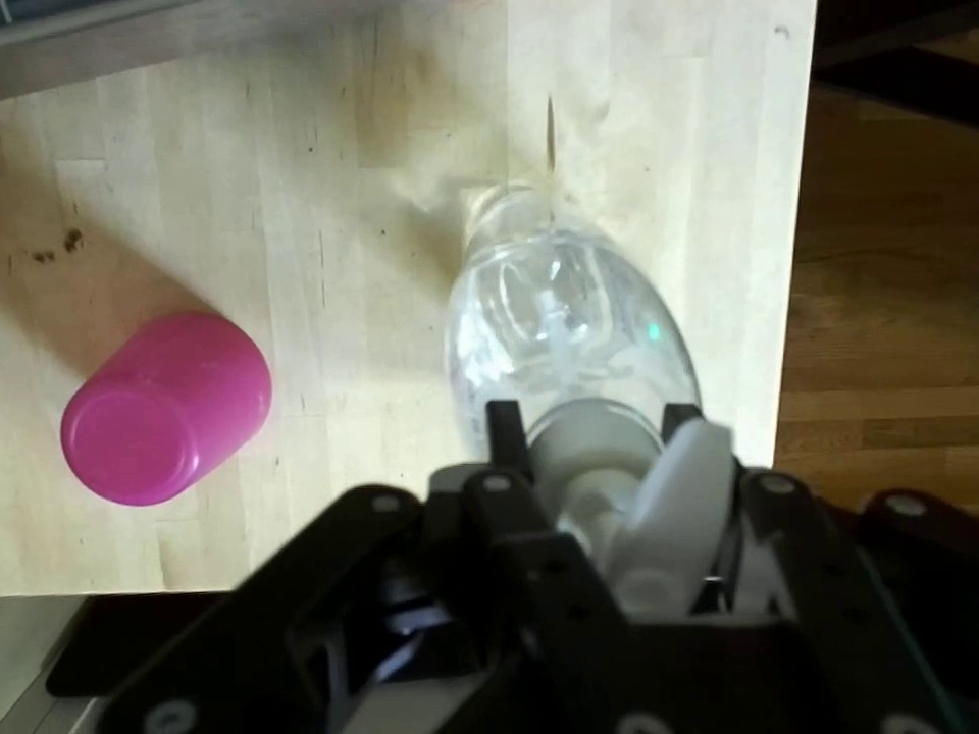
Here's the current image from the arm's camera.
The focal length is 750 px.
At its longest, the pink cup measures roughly 10.0 centimetres.
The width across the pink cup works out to 6.5 centimetres.
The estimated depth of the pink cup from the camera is 30.0 centimetres.
